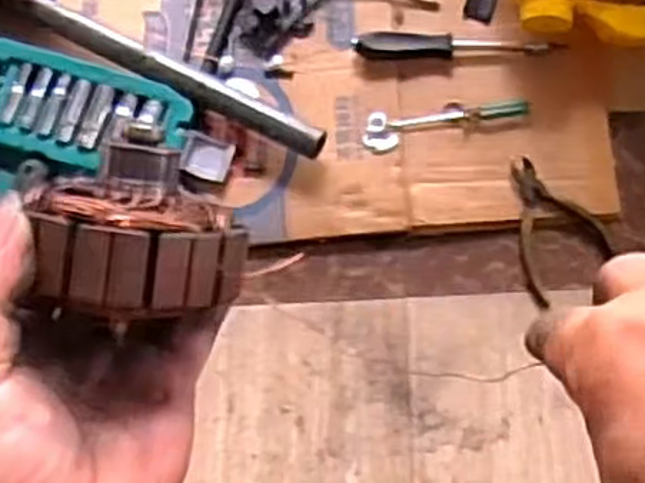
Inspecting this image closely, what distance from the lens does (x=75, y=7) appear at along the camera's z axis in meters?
0.824

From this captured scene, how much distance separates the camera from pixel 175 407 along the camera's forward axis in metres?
0.343

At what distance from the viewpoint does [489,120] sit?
76.2 cm

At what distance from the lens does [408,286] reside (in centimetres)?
74.8

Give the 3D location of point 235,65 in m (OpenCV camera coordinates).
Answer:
(-0.070, -0.147, 0.797)

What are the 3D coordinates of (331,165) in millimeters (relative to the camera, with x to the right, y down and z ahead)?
(9, -62, 760)

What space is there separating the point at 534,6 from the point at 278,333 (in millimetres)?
324

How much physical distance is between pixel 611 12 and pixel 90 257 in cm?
55.2

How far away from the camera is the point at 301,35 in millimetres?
786

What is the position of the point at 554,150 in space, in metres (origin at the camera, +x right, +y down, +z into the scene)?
(0.190, -0.074, 0.750)

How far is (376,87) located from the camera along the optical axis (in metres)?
0.772

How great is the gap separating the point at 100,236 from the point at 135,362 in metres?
0.068

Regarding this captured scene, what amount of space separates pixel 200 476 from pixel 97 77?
1.057 ft

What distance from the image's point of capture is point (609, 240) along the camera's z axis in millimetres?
727

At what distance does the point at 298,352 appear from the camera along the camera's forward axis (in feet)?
2.455

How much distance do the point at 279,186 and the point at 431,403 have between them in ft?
0.690

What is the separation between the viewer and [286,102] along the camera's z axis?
2.565 feet
